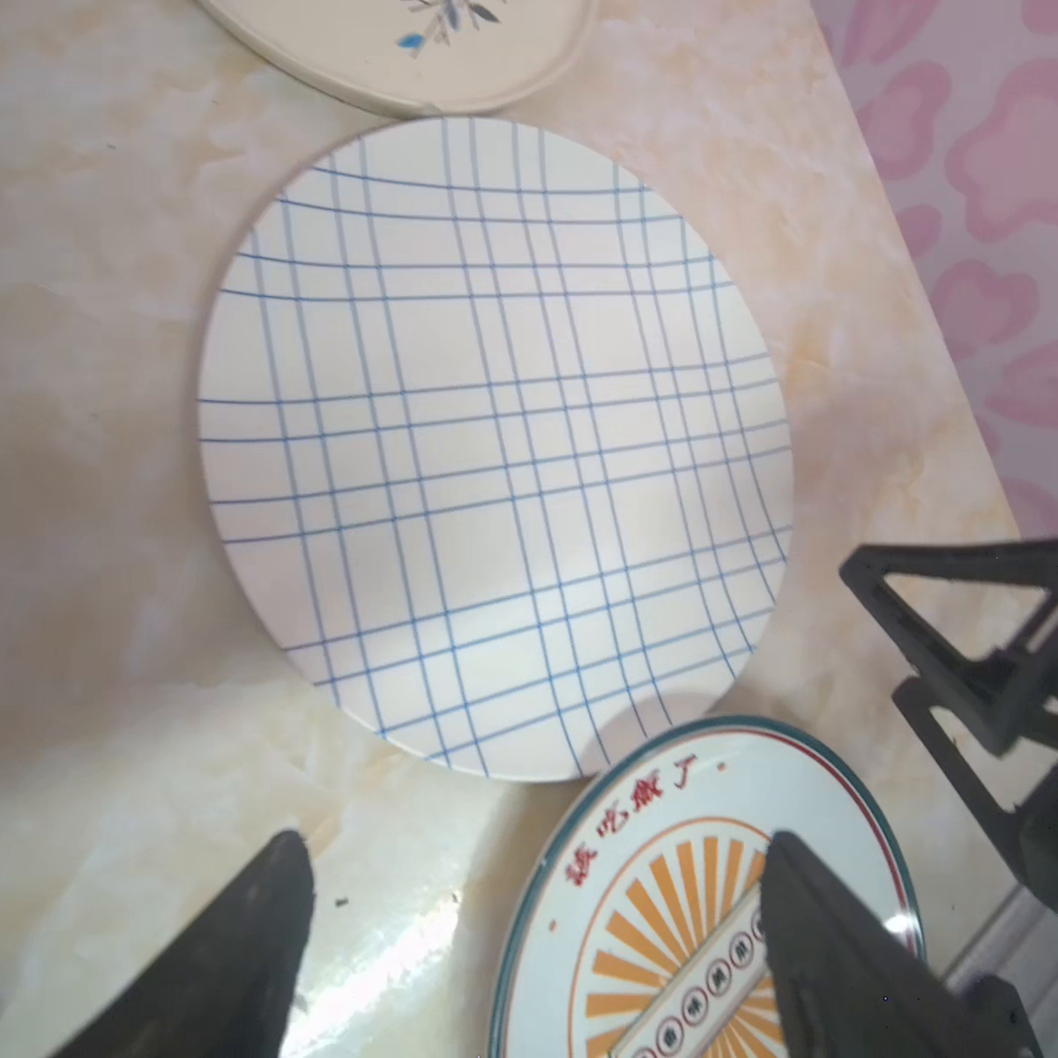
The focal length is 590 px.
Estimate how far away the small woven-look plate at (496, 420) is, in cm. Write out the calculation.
Actual size ≈ 24.6 cm
Edges: (330, 155), (655, 734)
Apparent size = √((655 − 330)² + (734 − 155)²) = 664 px
Depth = focal length × actual size / apparent size = 590 × 24.6 / 664 = 21.9 cm
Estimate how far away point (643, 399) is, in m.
0.27
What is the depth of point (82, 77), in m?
0.21
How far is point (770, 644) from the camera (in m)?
0.28
